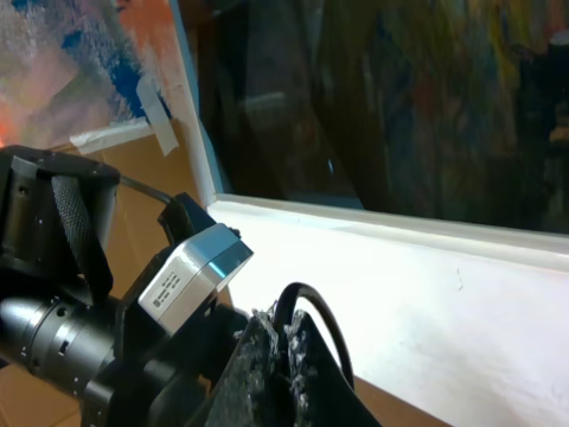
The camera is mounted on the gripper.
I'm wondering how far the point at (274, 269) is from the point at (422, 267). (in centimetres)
From the point at (422, 267) to the point at (274, 269) it is 41.4 cm.

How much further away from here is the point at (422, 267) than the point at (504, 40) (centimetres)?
From the viewpoint, the point at (422, 267) is farther than the point at (504, 40) by approximately 8.8 cm.

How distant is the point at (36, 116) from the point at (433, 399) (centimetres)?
The straight-line distance between the point at (433, 399) and the point at (36, 116) is 98.0 cm.

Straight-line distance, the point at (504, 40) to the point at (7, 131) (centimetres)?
The straight-line distance between the point at (504, 40) and the point at (7, 131) is 91.3 cm.

